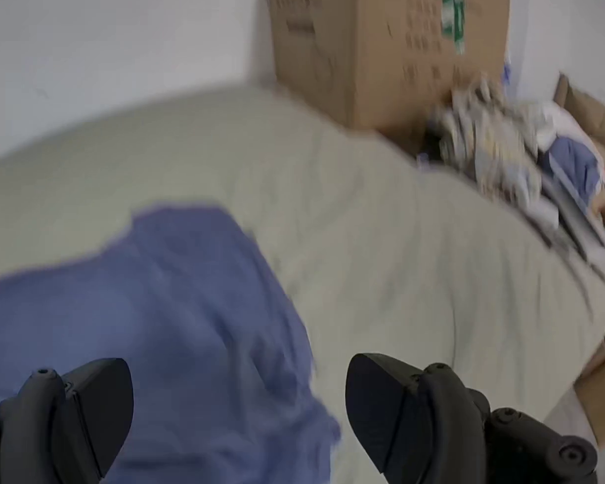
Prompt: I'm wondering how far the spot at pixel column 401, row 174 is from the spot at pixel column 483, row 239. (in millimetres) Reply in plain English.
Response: The vector from the spot at pixel column 483, row 239 to the spot at pixel column 401, row 174 has a length of 188 millimeters.

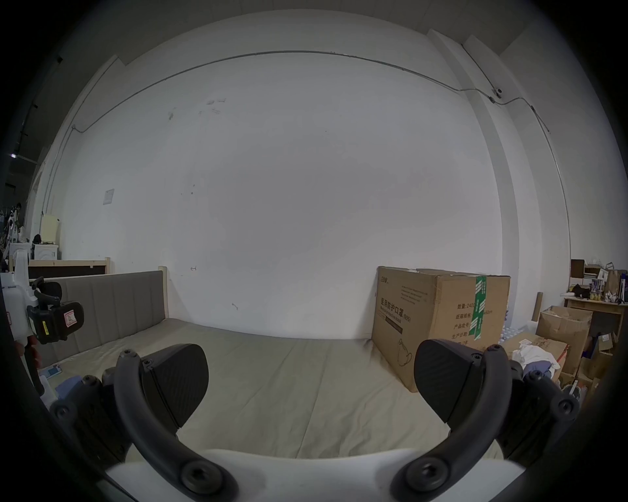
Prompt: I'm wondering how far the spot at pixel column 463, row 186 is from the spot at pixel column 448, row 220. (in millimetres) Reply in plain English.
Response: The vector from the spot at pixel column 448, row 220 to the spot at pixel column 463, row 186 has a length of 395 millimeters.

